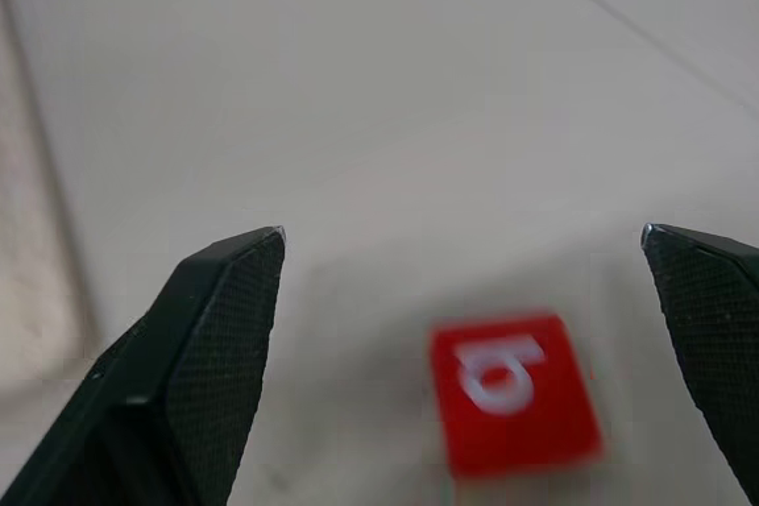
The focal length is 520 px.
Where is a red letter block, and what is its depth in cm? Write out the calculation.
Position in the image: (517, 413)
Edge pixels: (504, 320), (526, 469)
Size in the image = √((526 - 504)² + (469 - 320)²) = 151 px
Real size ≈ 3.0 cm
Distance from the camera = focal length × real size / size in the image = 520 × 3.0 / 151 = 10.3 cm
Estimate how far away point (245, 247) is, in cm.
8.3
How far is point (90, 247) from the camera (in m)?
0.126
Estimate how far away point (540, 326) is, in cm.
11.3
